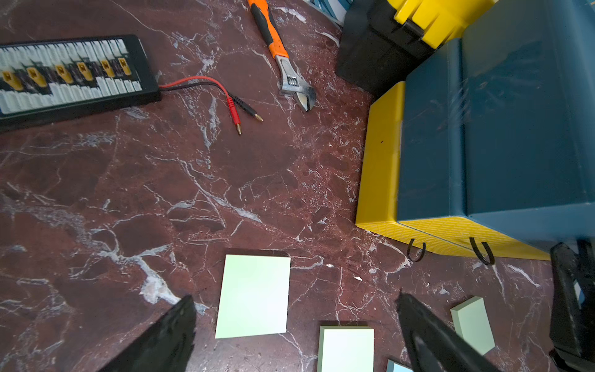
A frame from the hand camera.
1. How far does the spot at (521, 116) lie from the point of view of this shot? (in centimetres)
16.0 centimetres
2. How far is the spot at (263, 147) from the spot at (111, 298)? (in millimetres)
215 millimetres
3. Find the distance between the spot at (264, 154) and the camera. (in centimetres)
28.3 centimetres
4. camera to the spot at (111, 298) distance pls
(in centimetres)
19.4 centimetres
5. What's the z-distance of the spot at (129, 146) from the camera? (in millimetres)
224 millimetres
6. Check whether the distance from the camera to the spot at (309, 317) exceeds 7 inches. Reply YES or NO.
YES
